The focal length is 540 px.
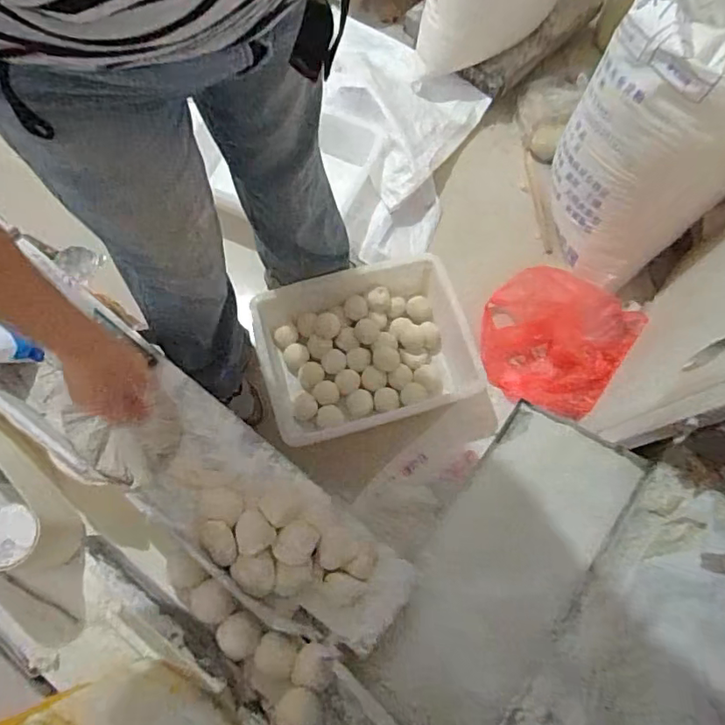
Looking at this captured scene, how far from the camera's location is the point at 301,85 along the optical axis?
0.683 m

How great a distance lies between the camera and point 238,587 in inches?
26.68

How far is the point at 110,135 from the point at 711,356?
2.389ft

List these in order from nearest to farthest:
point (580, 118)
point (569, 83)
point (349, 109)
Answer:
point (580, 118) → point (349, 109) → point (569, 83)

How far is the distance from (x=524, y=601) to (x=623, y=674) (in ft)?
0.466

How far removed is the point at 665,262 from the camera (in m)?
1.251

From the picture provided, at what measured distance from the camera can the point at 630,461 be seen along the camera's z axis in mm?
775

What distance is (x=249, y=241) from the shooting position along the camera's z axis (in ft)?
3.870

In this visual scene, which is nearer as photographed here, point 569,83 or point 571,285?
point 571,285

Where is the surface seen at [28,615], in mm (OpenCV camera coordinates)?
(-429, 326, 691)

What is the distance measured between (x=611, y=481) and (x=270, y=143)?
0.670 m

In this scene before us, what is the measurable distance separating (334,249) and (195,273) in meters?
0.465

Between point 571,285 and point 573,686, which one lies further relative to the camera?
point 571,285

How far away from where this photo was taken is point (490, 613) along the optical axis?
2.413 feet

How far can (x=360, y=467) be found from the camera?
109.8 cm

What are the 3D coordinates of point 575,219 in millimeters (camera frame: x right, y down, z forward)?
(467, -313, 1177)

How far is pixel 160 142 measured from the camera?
519mm

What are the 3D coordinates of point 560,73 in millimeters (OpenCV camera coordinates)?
(498, -725, 1351)

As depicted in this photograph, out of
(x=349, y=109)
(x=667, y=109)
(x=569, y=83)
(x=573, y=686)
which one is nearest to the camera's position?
(x=573, y=686)

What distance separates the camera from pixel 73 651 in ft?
2.205

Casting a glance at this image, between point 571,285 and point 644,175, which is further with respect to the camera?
point 571,285

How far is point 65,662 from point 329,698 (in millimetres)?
331

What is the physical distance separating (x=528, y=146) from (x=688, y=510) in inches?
38.38
